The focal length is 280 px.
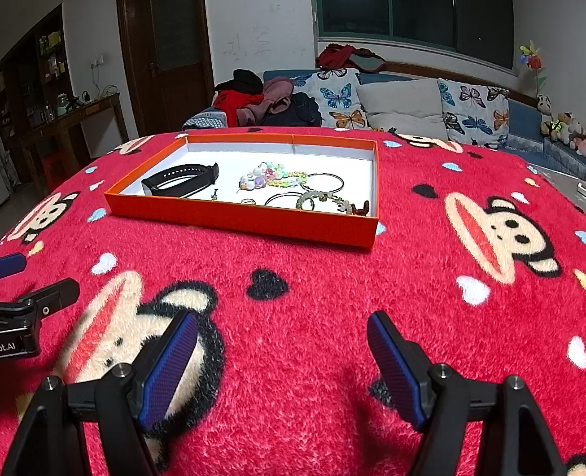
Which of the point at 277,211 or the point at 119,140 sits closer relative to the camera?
the point at 277,211

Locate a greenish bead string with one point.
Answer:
(322,199)

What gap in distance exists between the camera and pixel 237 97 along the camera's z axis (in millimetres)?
1372

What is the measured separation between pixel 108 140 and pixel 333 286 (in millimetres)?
2979

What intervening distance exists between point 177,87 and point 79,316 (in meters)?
2.53

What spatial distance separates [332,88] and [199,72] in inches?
48.14

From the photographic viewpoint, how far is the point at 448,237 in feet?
0.77

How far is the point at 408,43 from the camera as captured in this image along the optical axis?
1956 mm

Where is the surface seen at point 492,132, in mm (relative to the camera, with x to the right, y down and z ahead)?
(1393, -738, 1440)

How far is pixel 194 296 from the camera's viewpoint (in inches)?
7.31

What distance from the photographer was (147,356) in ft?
0.24

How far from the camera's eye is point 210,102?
6.474 feet

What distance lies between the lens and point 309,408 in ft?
0.40

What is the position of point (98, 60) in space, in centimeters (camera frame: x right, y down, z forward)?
(-181.7, -170.0, 169.4)

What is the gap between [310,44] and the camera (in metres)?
1.63

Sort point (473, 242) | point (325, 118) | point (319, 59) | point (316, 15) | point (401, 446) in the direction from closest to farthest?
point (401, 446) < point (473, 242) < point (325, 118) < point (319, 59) < point (316, 15)

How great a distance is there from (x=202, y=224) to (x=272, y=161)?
138mm

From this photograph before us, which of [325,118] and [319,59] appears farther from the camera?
[319,59]
